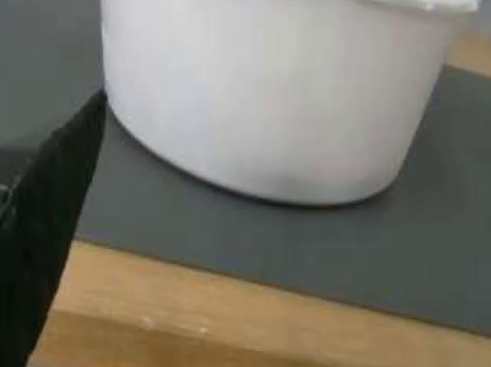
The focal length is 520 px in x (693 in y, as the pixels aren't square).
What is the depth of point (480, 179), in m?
0.354
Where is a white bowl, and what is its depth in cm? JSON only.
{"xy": [274, 40], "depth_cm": 22.4}
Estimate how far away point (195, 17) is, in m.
0.225
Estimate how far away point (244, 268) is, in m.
0.231
